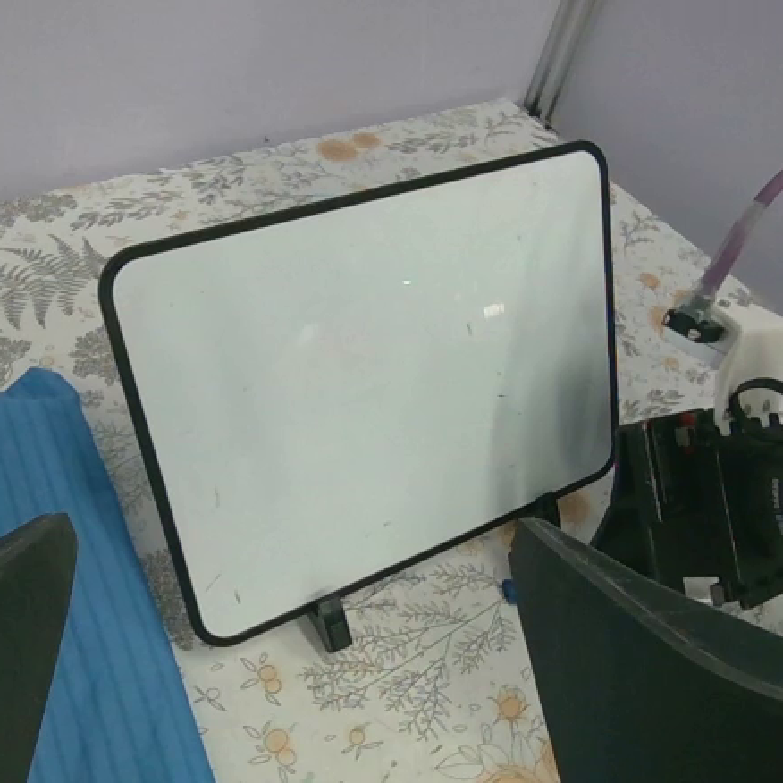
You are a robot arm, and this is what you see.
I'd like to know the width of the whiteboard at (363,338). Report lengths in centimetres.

Probably around 20.3 centimetres.

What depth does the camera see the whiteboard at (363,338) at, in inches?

Approximately 15.4 inches.

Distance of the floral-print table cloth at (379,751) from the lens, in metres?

0.403 metres or so.

